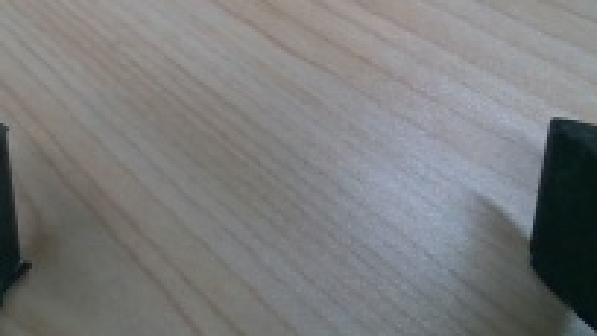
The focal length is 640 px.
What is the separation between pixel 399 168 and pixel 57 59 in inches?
2.53

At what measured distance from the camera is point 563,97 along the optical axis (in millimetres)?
120

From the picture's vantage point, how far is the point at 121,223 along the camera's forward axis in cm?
10.2

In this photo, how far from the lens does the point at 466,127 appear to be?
0.379 ft

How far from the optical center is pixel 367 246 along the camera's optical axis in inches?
4.13

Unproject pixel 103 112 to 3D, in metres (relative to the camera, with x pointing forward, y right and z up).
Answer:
(0.109, -0.034, 0.010)

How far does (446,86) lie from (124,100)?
0.191 ft

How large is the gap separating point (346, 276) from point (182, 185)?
0.098 feet

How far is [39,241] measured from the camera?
0.324 feet

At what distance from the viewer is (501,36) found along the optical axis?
12.4cm

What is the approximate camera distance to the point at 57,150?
0.345 feet

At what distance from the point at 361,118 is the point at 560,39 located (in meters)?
0.04

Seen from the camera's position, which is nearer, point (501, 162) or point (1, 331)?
point (1, 331)

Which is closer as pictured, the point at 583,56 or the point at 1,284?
the point at 1,284

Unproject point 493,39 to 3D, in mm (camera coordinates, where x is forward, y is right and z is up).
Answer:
(124, 36, 25)

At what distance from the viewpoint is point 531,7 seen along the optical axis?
5.03 inches

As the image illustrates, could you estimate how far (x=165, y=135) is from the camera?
109mm

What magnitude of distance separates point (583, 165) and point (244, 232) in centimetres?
4.9

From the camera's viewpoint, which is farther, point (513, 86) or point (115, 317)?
point (513, 86)

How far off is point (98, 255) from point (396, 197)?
49mm

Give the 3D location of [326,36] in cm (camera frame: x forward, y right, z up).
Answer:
(12.0, 0.5, 2.5)
